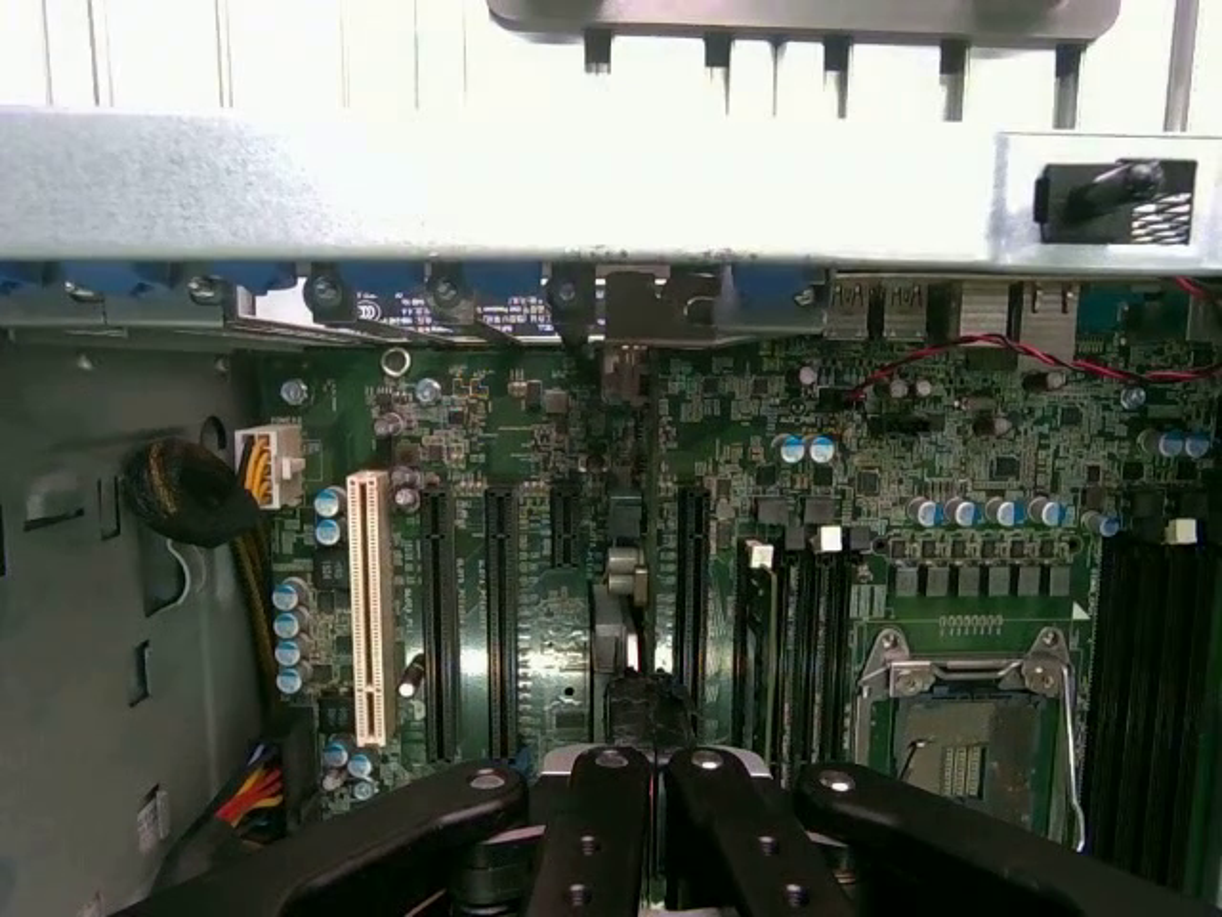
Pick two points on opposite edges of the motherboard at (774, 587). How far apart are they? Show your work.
True size ≈ 27.1 cm
Endpoints: (278, 616), (1104, 568)
Size in the image = √((1104 - 278)² + (616 - 568)²) = 827 px
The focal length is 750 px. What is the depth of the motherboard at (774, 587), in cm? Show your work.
Distance = focal length · true size / size in the image = 750 · 27.1 / 827 = 24.6 cm
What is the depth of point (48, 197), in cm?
8.3
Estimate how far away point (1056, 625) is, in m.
0.252
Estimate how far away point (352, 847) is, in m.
0.083
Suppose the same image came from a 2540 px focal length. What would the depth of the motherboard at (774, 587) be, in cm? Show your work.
Distance = focal length · true size / size in the image = 2540 · 27.1 / 827 = 83.2 cm
